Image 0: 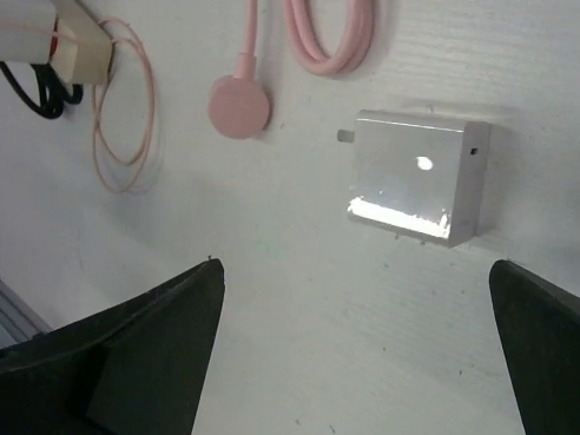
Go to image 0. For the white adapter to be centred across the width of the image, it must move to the left.
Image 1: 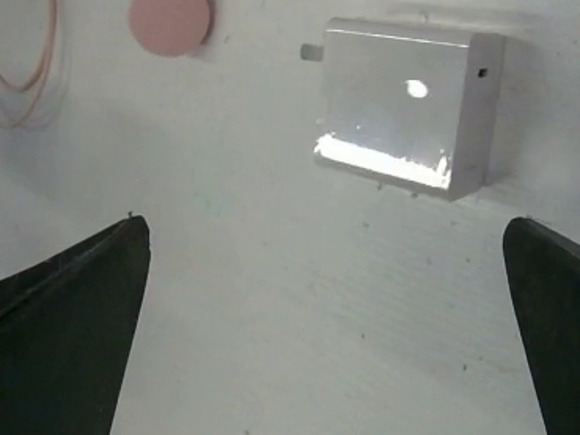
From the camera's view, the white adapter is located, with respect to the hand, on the right.
